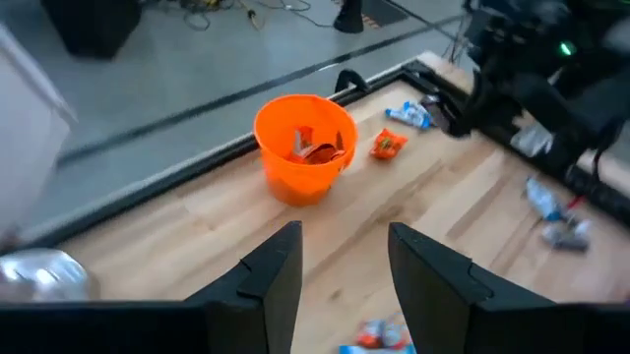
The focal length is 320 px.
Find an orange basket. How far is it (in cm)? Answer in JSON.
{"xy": [298, 181], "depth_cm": 44.0}
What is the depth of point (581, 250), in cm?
51.1
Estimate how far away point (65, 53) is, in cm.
200.9
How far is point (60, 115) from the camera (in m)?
0.203
